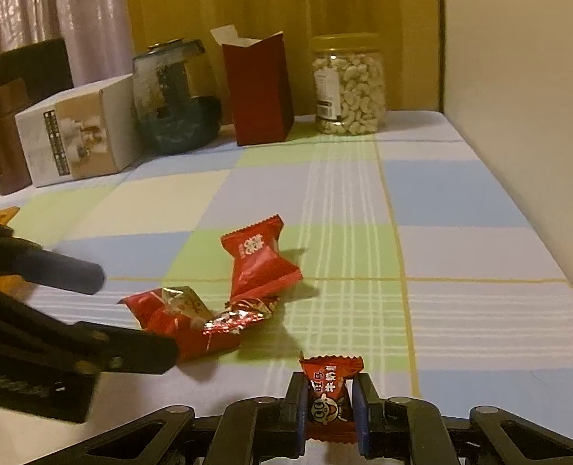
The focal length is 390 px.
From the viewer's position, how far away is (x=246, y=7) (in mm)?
556

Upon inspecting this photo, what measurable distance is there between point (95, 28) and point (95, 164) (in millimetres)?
1243

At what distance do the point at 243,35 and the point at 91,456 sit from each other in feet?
2.069

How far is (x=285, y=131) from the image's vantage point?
1.762 feet

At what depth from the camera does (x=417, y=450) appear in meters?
0.064

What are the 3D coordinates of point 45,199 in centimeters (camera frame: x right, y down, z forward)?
(-36.5, -6.1, 52.2)

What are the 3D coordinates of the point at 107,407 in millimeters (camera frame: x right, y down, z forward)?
(-102, 92, 189)

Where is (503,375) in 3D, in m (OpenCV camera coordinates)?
(0.108, 0.069, 0.169)

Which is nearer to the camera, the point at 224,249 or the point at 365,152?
the point at 224,249

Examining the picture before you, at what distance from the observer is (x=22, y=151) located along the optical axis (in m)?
0.589

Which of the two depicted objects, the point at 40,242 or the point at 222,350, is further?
the point at 40,242

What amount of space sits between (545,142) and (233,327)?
26.7 cm

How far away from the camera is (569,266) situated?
0.743 ft

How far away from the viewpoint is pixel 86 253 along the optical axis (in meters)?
0.350

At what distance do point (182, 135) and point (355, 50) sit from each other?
0.260m

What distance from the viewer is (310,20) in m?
0.556

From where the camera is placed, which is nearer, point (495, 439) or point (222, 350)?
point (495, 439)

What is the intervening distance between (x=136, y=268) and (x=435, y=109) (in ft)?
1.709

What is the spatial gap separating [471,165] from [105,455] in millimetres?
425

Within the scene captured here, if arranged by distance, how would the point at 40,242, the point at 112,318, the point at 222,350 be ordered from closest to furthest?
the point at 222,350 → the point at 112,318 → the point at 40,242

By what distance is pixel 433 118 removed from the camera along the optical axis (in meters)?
0.561

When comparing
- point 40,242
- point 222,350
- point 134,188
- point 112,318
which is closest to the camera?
point 222,350

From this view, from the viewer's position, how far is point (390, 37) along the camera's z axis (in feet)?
1.813
